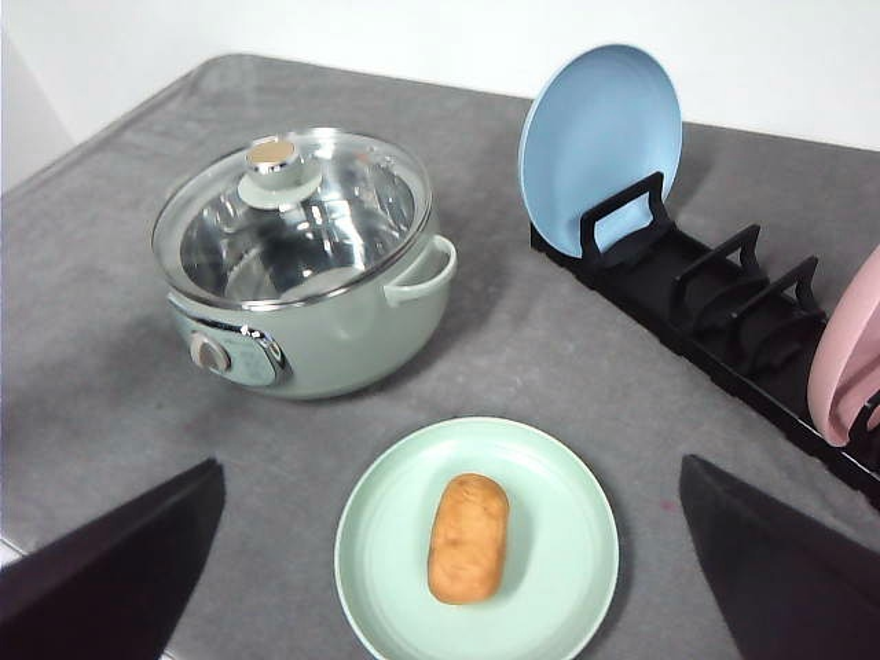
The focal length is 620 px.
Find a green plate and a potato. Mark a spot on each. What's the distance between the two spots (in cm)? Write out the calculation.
Green plate: pixel (547, 608), depth ≈ 42.4 cm
Potato: pixel (469, 535), depth ≈ 41.2 cm
Gap in the image plane ≈ 7.5 cm
Depth gap = 42.4 - 41.2 = 1.2 cm
Total distance = √(gap in the image plane² + depth gap²) = √(7.5² + 1.2²) = 7.6 cm
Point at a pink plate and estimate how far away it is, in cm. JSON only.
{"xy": [829, 402], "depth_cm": 40.3}
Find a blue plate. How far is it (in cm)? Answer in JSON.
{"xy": [602, 124], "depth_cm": 61.4}
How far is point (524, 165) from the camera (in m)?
0.565
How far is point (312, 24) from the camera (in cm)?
98.7
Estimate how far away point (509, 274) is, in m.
0.654
